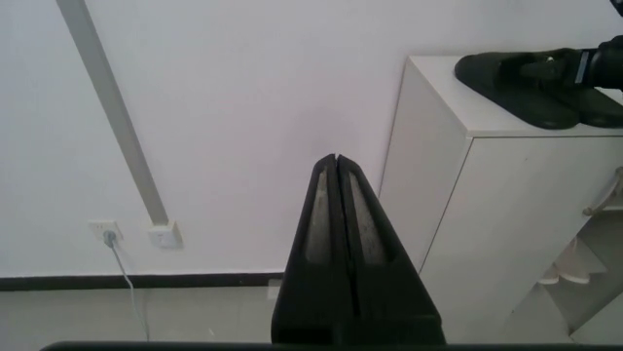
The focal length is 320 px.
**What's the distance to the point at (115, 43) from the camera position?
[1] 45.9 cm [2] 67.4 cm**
1

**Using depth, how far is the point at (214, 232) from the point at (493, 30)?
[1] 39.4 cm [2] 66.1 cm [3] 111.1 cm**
2

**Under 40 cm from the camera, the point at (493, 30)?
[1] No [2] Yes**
1

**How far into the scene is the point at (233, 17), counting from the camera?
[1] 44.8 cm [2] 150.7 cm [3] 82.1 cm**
1

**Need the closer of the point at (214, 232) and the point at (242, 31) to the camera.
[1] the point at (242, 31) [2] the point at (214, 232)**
1

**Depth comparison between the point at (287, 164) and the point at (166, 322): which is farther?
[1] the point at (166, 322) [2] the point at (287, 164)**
1

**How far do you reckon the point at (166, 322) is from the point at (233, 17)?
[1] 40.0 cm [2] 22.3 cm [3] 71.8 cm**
3

